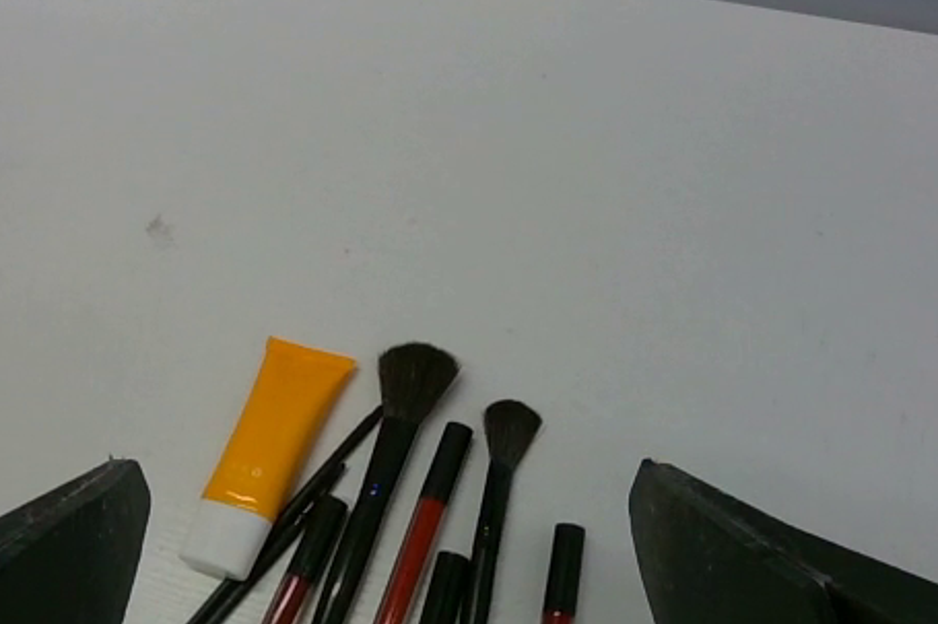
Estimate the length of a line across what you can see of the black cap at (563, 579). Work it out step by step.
Real size ≈ 3.6 cm
Edge pixels: (559, 611), (571, 525)
Size in the image = √((571 - 559)² + (611 - 525)²) = 87 px
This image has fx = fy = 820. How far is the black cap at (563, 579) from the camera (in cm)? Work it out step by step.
Distance = focal length · real size / size in the image = 820 · 3.6 / 87 = 33.9 cm
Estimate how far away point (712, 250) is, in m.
0.414
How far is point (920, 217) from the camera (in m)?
0.414
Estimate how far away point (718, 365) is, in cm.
38.3
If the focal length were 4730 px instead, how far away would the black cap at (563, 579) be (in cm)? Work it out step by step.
Distance = focal length · real size / size in the image = 4730 · 3.6 / 87 = 195.7 cm
